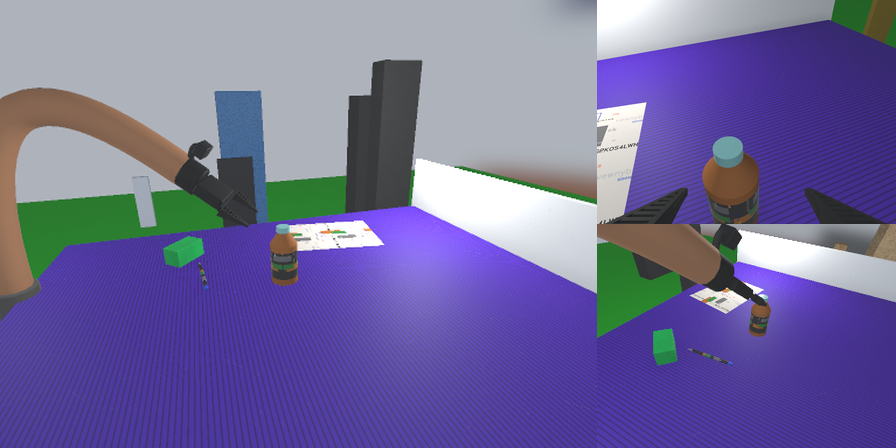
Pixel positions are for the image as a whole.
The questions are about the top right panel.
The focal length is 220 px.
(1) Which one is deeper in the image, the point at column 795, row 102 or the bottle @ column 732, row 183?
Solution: The point at column 795, row 102.
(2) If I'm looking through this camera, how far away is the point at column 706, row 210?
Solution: 30.9 centimetres.
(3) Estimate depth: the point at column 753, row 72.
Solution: 60.5 centimetres.
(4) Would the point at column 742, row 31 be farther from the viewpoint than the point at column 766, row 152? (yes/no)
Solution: Yes.
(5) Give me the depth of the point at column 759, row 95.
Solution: 51.9 centimetres.
